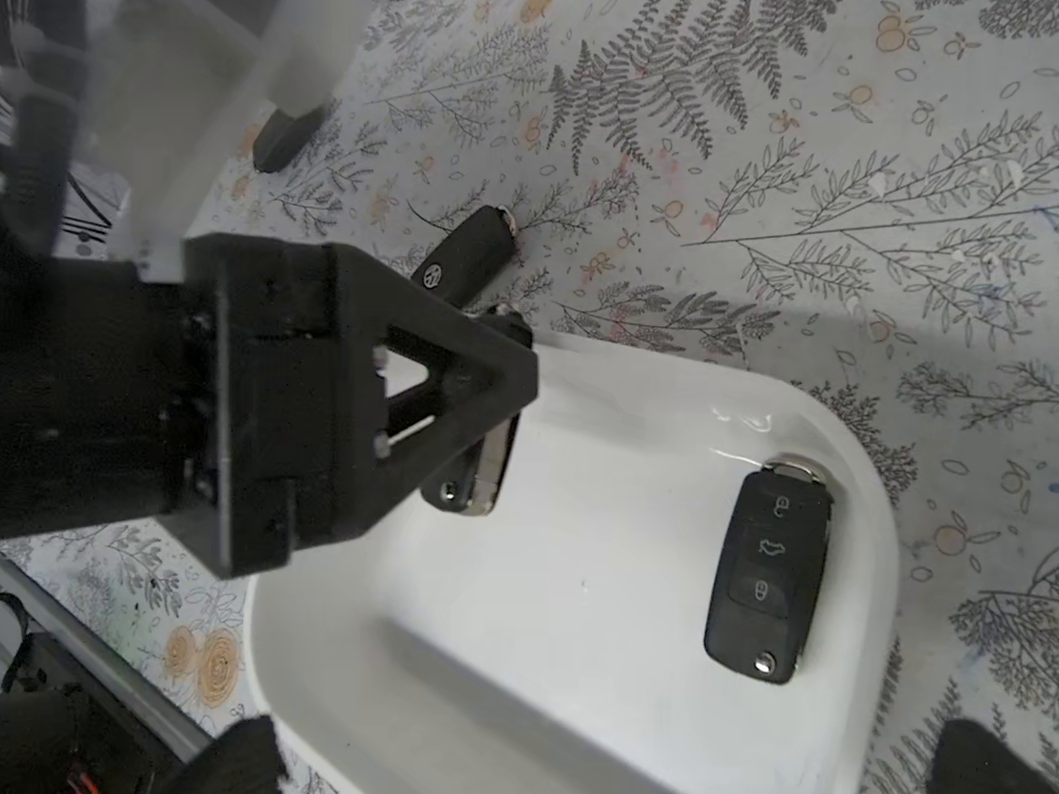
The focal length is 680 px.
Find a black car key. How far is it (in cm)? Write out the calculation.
Position in the image: (757, 612)
Endpoints: (720, 555), (820, 580)
Apparent size = √((820 - 720)² + (580 - 555)²) = 103 px
Actual size ≈ 3.4 cm
Distance from the camera = focal length × actual size / apparent size = 680 × 3.4 / 103 = 22.4 cm
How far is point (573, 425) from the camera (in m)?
0.302
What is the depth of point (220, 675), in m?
0.382
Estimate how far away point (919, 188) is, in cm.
25.7
